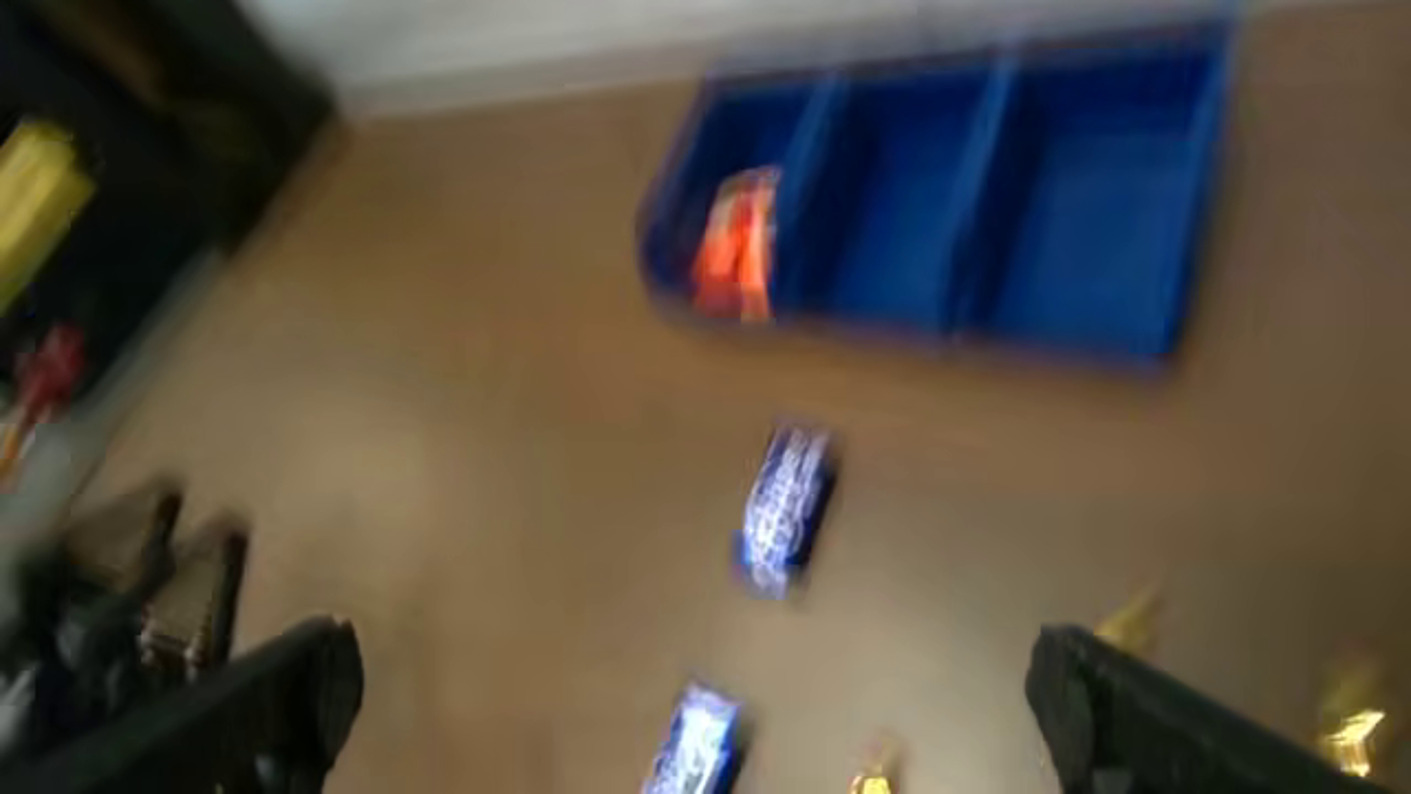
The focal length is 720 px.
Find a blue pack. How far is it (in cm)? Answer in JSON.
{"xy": [790, 488], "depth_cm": 39.6}
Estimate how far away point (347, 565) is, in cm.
56.5
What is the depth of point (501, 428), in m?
0.558
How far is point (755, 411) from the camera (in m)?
0.460
